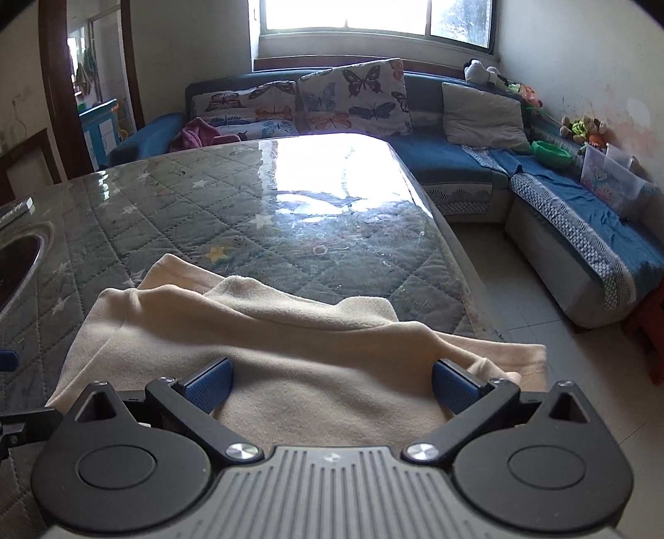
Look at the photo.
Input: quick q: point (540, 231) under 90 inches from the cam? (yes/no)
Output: Yes
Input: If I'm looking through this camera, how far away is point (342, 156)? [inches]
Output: That's 16.2 inches.
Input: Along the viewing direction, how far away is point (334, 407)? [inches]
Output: I'd say 5.1 inches.
